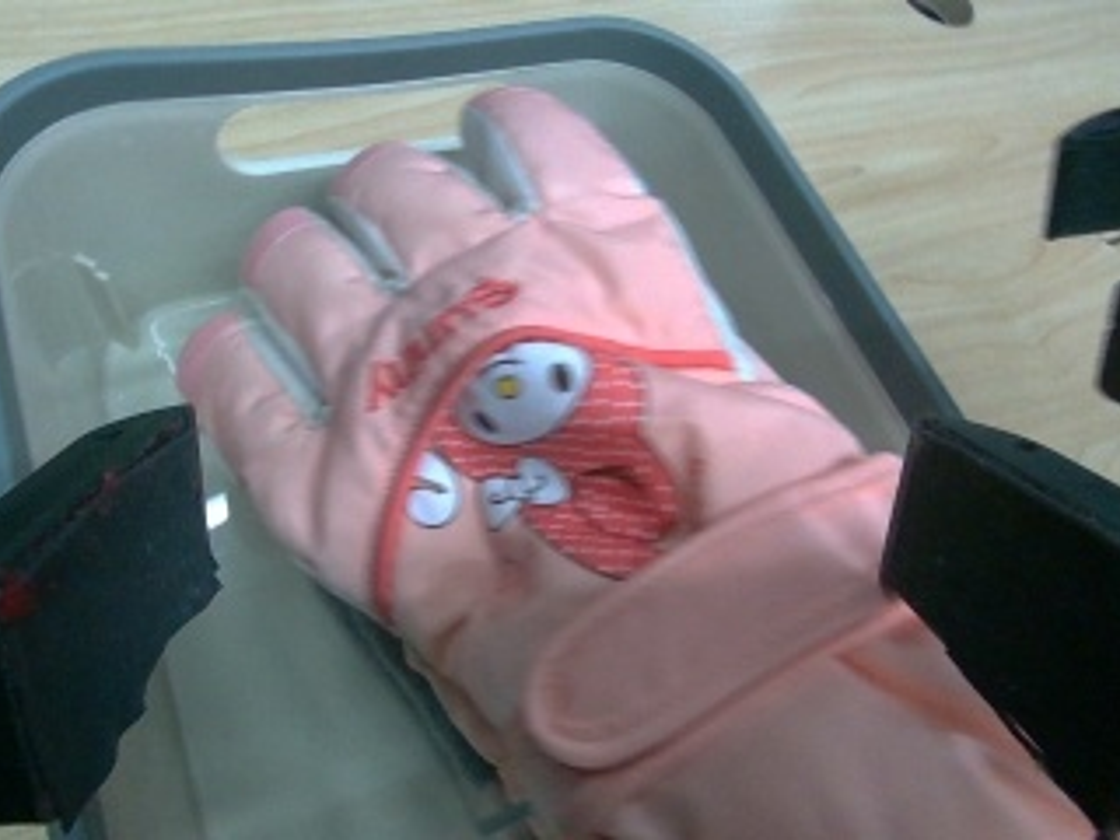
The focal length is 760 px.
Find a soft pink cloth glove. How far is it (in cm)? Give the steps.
Pixel: (533, 463)
Endpoints: (464, 723), (816, 403)
Span in pixels = √((816 - 464)² + (723 - 403)²) = 476 px
True span ≈ 8.0 cm
Distance = focal length × true span / span in pixels = 760 × 8.0 / 476 = 12.8 cm
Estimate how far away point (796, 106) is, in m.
0.359
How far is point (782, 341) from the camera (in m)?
0.207
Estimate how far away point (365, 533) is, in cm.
13.6
